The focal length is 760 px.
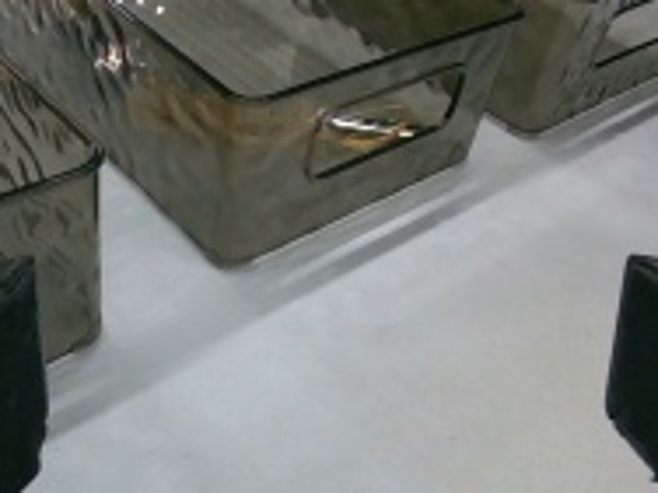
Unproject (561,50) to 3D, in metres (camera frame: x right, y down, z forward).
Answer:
(0.108, -0.092, 0.364)

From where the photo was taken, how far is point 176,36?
1.370ft

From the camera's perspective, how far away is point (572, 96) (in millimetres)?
396

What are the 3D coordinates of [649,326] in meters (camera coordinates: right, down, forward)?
(0.037, 0.009, 0.091)

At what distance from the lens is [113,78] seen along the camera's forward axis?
29.5 cm

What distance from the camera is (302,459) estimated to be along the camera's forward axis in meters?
0.235

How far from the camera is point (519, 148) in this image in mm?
389

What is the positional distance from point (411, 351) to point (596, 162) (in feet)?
0.571

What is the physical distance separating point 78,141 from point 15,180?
0.225 ft

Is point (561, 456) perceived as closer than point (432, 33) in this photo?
Yes

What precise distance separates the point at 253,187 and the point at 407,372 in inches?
3.32

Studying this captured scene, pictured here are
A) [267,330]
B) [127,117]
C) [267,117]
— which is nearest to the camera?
[267,117]

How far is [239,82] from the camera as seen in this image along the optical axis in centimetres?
39.1

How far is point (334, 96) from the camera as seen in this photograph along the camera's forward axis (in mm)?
263

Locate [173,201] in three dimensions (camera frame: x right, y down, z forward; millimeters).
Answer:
(-62, -18, 296)

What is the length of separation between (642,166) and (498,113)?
0.076m

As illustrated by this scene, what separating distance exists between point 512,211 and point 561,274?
40 mm

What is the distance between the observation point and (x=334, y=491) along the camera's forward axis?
0.751ft

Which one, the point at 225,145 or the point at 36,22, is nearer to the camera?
the point at 225,145

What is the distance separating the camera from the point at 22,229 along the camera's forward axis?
0.198 metres

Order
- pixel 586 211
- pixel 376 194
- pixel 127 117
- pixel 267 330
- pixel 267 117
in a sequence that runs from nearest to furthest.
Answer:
pixel 267 117
pixel 267 330
pixel 127 117
pixel 376 194
pixel 586 211

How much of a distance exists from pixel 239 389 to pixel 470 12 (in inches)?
7.83

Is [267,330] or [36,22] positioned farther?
[36,22]
